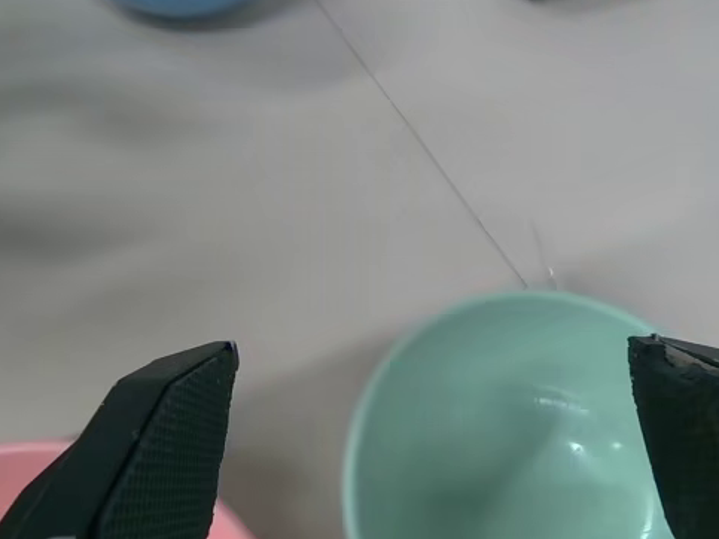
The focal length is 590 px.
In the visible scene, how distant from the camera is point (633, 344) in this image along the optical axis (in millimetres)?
98

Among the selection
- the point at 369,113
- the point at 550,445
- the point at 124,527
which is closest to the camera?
the point at 124,527

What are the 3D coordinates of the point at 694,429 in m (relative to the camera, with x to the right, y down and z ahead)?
(0.045, 0.022, 0.076)

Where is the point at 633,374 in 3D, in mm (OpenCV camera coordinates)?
(47, 18, 97)

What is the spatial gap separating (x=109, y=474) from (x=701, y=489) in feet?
0.24

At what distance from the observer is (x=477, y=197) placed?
0.31 metres

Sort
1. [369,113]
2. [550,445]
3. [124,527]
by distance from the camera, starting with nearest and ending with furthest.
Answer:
[124,527] < [550,445] < [369,113]

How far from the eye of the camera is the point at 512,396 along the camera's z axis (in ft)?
0.71

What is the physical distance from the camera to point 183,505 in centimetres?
7.5

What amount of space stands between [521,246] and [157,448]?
253mm

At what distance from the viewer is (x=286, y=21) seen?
0.35 metres

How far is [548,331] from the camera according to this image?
0.21m

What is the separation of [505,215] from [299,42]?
156 millimetres

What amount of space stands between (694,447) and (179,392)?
69mm

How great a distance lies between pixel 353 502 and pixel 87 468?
120 millimetres

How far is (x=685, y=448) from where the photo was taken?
0.257ft

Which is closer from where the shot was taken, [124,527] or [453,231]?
[124,527]

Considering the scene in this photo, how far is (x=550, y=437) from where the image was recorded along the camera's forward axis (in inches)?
8.85

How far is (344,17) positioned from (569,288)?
21.3 cm

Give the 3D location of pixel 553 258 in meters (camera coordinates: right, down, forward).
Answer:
(0.099, -0.006, 0.295)

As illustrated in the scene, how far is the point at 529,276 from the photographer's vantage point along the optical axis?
28.6 cm
